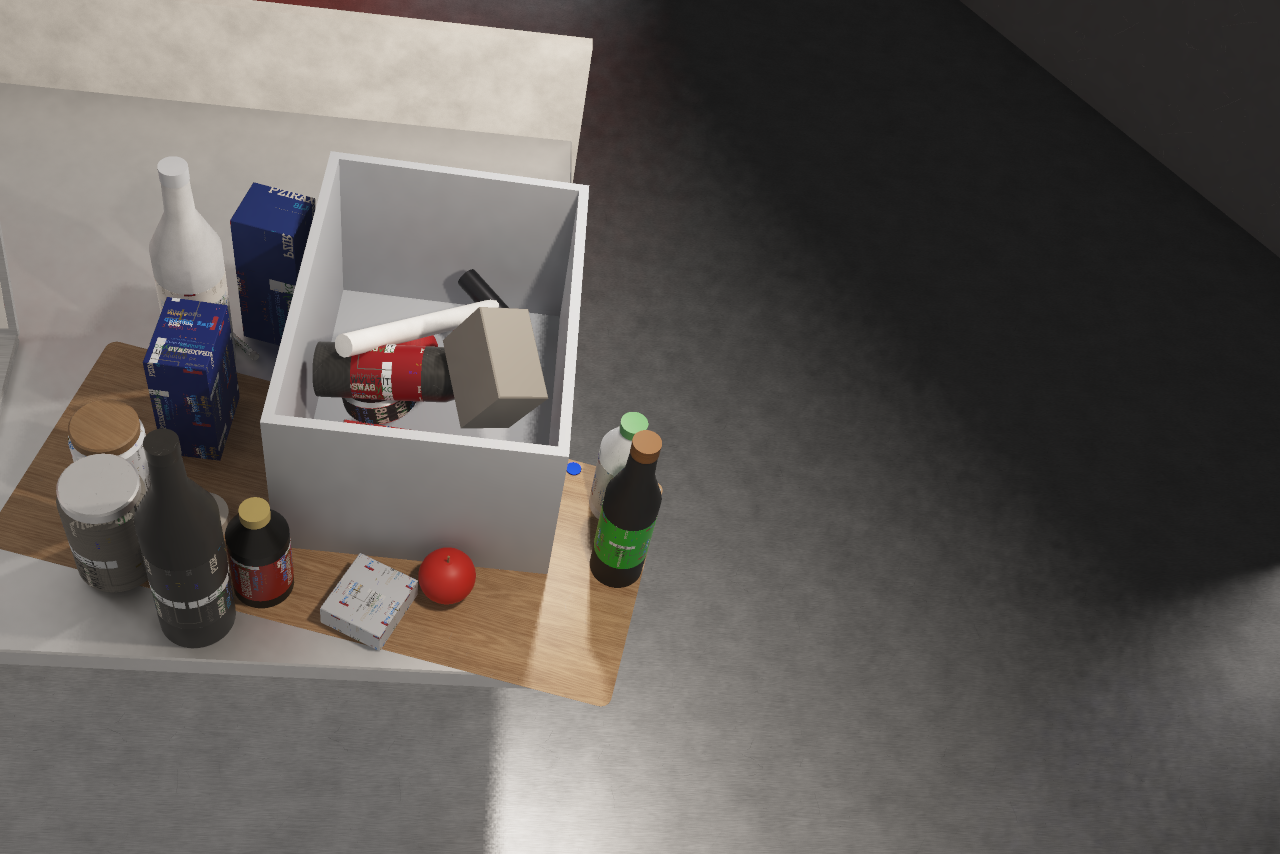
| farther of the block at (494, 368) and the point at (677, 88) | the point at (677, 88) |
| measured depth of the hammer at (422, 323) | 1.48 metres |
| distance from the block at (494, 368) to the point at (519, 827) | 0.97 metres |
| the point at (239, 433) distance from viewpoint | 1.54 metres |
